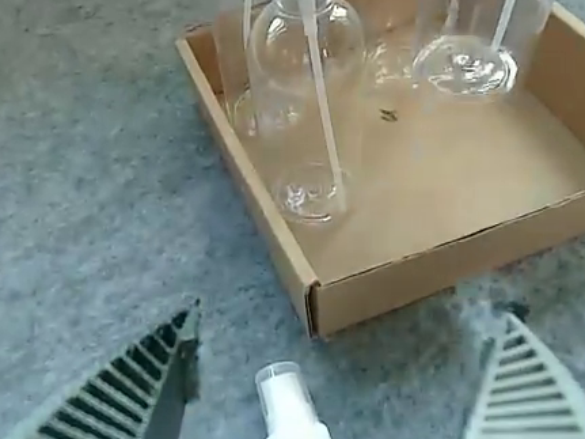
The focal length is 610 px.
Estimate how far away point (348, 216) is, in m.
0.259
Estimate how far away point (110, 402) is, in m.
0.100
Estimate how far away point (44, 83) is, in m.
0.345
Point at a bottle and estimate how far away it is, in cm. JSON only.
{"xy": [306, 50], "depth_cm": 19.9}
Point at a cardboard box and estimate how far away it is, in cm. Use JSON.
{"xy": [517, 176], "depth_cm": 25.6}
